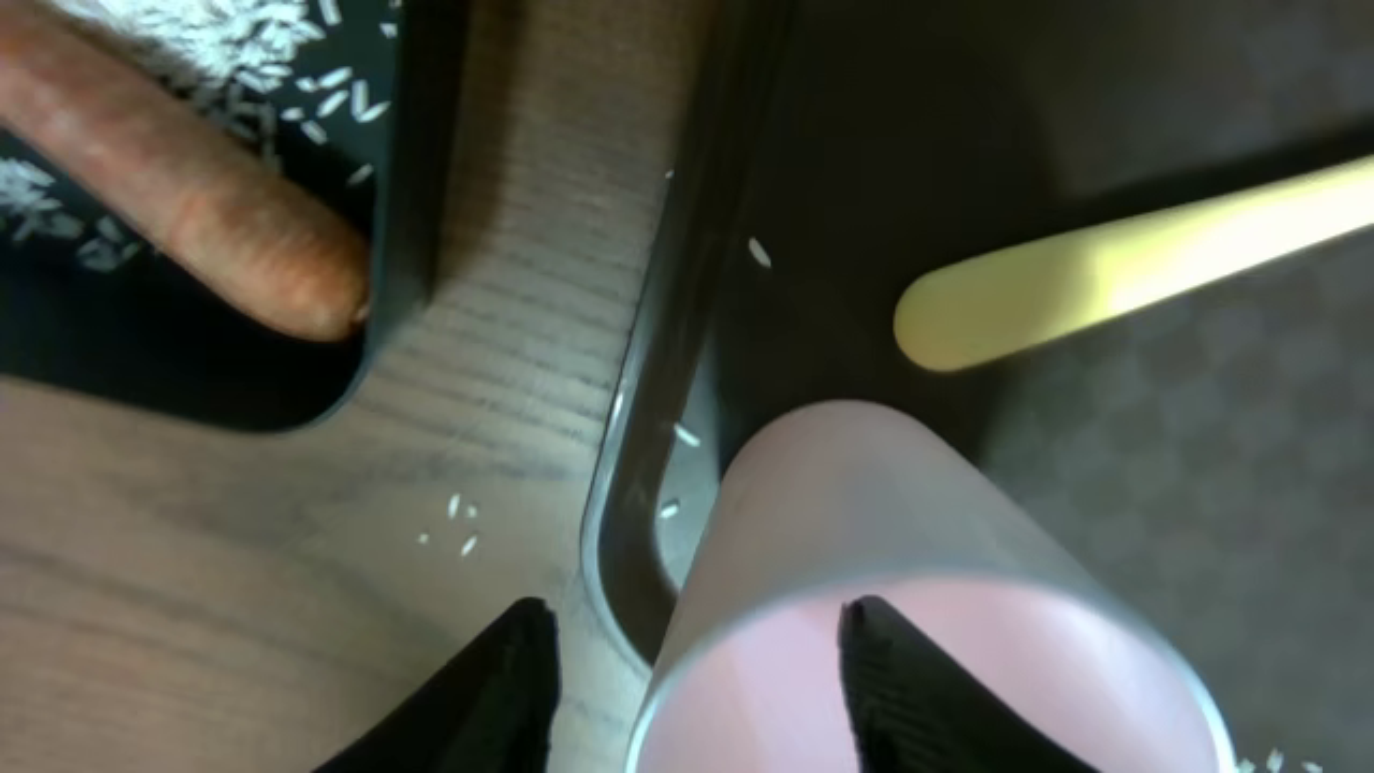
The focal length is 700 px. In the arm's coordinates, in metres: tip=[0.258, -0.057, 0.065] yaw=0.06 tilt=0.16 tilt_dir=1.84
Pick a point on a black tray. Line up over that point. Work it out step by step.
Black tray: at (125, 336)
Spot straight below the gripper: (685, 634)
Error right in the image ~ -0.124 m
Error up in the image ~ 0.025 m
Image right, in the arm's axes = (cos(yaw), sin(yaw)) = (cos(0.06), sin(0.06)) = (0.998, 0.060)
Image up, in the arm's axes = (-sin(yaw), cos(yaw)) = (-0.060, 0.998)
Move = error right * image right + error up * image up = -0.124 * (0.998, 0.060) + 0.025 * (-0.060, 0.998) = (-0.125, 0.018) m
New position = tip + move = (0.258, -0.057) + (-0.125, 0.018) = (0.133, -0.039) m
Length of the move = sqrt((-0.125)**2 + 0.018**2) = 0.126 m
Already lined up (within 0.02 m)? 0.126 >= 0.02, so no
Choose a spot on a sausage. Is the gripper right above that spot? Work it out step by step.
Sausage: at (241, 226)
Spot straight below the gripper: (685, 634)
Error right in the image ~ -0.086 m
Error up in the image ~ 0.050 m
Image right, in the arm's axes = (cos(yaw), sin(yaw)) = (cos(0.06), sin(0.06)) = (0.998, 0.060)
Image up, in the arm's axes = (-sin(yaw), cos(yaw)) = (-0.060, 0.998)
Move = error right * image right + error up * image up = -0.086 * (0.998, 0.060) + 0.050 * (-0.060, 0.998) = (-0.089, 0.045) m
New position = tip + move = (0.258, -0.057) + (-0.089, 0.045) = (0.169, -0.012) m
Length of the move = sqrt((-0.089)**2 + 0.045**2) = 0.100 m
Lined up (within 0.02 m)? 0.100 >= 0.02, so no
